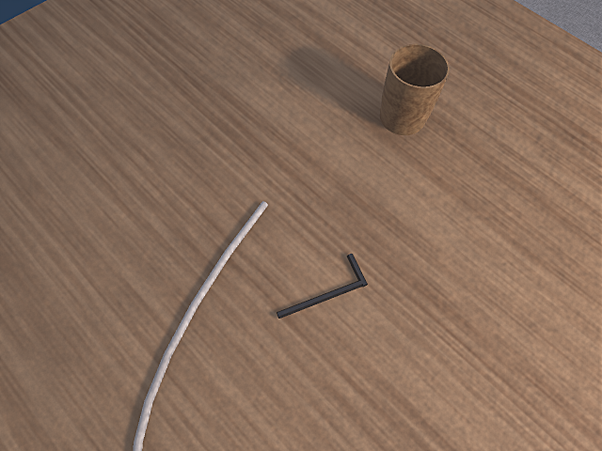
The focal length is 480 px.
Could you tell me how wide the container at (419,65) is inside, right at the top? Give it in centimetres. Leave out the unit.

3.5

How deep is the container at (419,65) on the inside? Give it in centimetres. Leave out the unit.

4.1

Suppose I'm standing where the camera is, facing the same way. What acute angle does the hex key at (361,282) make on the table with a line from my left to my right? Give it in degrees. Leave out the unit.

22

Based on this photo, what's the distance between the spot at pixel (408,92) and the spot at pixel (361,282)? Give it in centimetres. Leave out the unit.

12.2

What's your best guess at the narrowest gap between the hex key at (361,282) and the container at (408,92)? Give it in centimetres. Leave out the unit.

9.9

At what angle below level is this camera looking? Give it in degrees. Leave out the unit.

63

